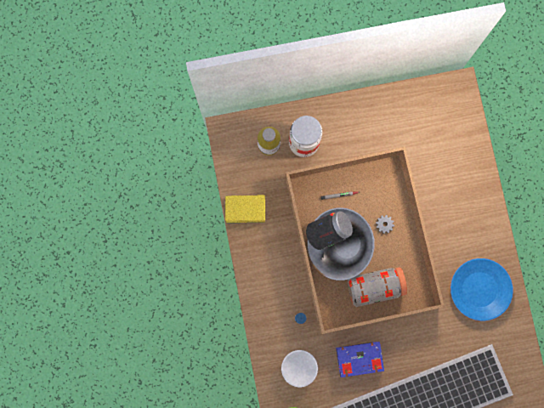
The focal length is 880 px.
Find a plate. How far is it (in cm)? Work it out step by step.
Location: (481, 289)
Opposite edges: (450, 289), (512, 289)
Apparent span = 512 - 450 = 62 px
True span ≈ 15.1 cm
Depth = focal length * true span / apparent span = 880 * 15.1 / 62 = 214.3 cm
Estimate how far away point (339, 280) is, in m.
2.173
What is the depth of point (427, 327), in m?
2.161
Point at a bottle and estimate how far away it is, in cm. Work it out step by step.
Location: (269, 140)
Opposite edges: (257, 141), (280, 141)
Apparent span = 280 - 257 = 23 px
True span ≈ 5.4 cm
Depth = focal length * true span / apparent span = 880 * 5.4 / 23 = 206.6 cm
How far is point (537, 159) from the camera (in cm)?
304.7
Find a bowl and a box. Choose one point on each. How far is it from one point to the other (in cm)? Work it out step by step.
Bowl: at (299, 368), depth ≈ 214.2 cm
Box: at (359, 359), depth ≈ 211.8 cm
Gap in the image plane ≈ 14.8 cm
Depth gap = 214.2 - 211.8 = 2.4 cm
Distance = sqrt(gap in the image plane^2 + depth gap^2) = sqrt(14.8^2 + 2.4^2) = 15.0 cm
